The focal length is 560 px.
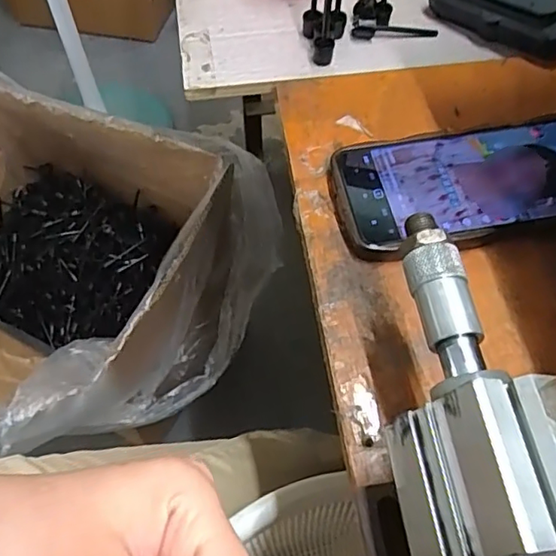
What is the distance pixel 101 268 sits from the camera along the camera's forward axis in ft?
2.95

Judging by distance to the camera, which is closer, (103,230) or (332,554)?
(332,554)

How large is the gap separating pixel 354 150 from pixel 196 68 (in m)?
0.14

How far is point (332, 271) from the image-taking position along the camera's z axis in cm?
31.7

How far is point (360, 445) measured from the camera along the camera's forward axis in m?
0.27

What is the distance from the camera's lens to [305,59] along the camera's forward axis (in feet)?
1.34

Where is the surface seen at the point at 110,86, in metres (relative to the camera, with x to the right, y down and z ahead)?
(-0.462, -0.528, 1.524)

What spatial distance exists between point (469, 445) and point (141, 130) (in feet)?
2.10

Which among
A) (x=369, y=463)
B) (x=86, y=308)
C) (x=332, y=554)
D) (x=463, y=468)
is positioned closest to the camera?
(x=463, y=468)

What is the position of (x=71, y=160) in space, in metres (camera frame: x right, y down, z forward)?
(-0.350, -0.200, 0.941)

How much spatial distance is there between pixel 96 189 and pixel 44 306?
0.22 m

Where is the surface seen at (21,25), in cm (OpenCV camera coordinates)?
(-72.1, -71.1, 154.2)

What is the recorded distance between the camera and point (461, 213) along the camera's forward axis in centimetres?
32.4

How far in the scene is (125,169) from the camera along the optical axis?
0.89 metres

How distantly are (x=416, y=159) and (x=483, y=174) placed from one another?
0.04 m

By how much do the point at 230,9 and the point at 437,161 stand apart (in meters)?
0.22

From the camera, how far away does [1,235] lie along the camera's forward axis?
3.217ft

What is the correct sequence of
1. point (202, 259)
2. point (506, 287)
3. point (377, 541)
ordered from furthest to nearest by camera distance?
point (202, 259), point (506, 287), point (377, 541)

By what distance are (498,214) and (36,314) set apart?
814mm

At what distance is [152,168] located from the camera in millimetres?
829

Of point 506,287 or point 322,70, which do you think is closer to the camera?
point 506,287

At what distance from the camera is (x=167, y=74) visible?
58.74 inches

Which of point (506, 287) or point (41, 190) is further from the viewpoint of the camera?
point (41, 190)
